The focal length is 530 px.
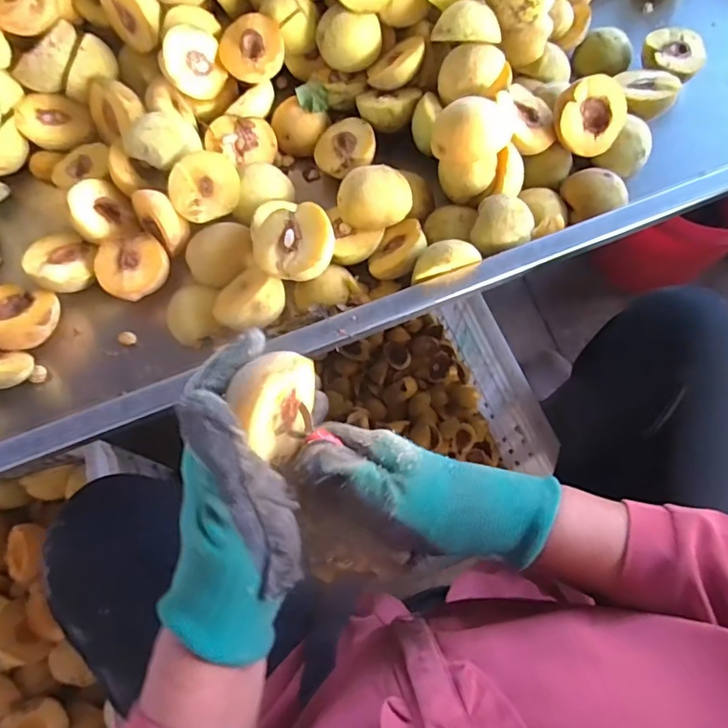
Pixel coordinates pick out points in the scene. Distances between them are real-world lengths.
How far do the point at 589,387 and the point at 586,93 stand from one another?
0.275m

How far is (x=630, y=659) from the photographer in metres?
0.261

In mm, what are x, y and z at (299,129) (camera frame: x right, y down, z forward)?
(-63, -243, 543)

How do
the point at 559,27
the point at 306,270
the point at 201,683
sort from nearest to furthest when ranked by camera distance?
1. the point at 201,683
2. the point at 306,270
3. the point at 559,27

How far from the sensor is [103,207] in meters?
0.524

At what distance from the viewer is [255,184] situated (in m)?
0.506

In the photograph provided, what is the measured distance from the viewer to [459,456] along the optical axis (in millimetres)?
735

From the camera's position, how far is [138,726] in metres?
0.291

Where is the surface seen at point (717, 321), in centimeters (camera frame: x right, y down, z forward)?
(28.1, -3.4, 39.4)

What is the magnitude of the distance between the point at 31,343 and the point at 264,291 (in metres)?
0.213

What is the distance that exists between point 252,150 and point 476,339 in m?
0.339

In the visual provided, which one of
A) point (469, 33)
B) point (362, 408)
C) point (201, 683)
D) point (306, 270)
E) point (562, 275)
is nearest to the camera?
point (201, 683)

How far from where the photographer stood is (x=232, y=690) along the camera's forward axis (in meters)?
0.298

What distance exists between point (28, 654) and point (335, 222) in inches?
23.86

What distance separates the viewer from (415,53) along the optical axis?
51.1 centimetres

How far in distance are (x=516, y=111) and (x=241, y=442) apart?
0.400 meters

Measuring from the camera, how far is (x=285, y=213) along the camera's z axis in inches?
18.15

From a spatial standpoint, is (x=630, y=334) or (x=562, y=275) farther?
(x=562, y=275)

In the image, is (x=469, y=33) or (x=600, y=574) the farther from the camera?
(x=469, y=33)

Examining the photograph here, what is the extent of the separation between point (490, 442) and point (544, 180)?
1.281 ft

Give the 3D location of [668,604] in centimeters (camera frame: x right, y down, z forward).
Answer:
(17.1, 13.3, 28.6)

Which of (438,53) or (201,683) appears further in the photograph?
(438,53)

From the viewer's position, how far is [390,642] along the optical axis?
1.069 feet
